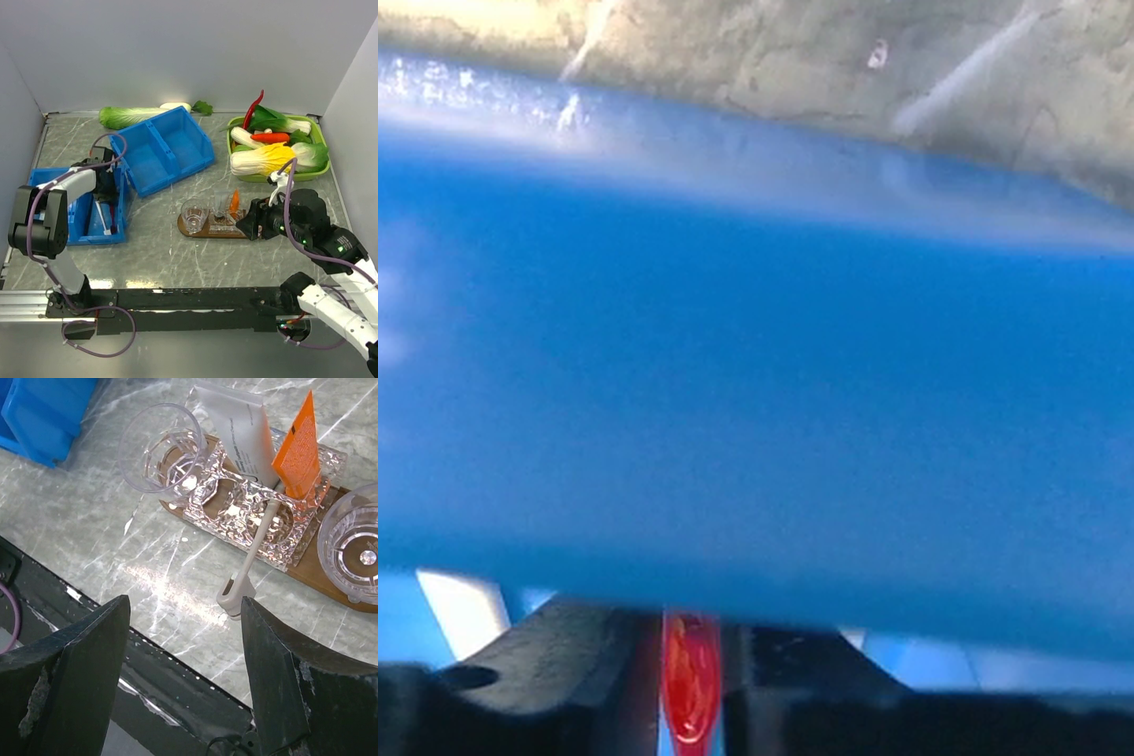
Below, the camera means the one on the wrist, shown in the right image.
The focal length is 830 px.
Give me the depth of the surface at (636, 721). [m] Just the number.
0.093
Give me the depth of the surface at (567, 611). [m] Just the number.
0.095
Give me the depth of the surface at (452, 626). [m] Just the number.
0.144
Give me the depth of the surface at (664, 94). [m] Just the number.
0.123
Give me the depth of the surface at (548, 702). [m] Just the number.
0.063
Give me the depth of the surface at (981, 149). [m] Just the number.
0.128
